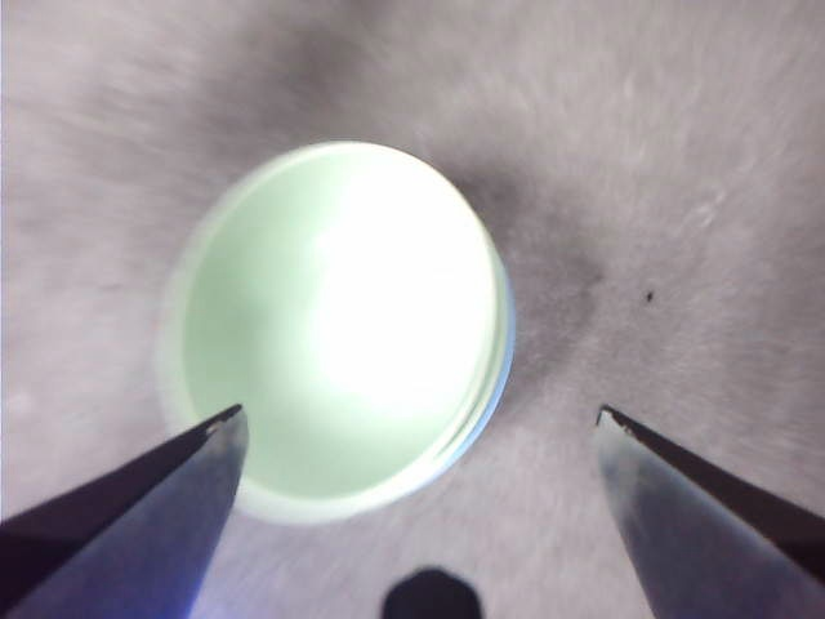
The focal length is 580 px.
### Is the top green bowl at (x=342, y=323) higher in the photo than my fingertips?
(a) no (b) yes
b

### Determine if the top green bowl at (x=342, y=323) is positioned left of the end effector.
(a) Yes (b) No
a

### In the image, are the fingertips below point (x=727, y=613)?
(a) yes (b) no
b

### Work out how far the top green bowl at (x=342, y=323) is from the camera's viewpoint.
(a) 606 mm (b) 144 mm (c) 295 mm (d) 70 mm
c

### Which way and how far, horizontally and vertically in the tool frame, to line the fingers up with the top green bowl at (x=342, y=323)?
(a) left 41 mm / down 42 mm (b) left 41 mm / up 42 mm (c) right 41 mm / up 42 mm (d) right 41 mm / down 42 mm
a

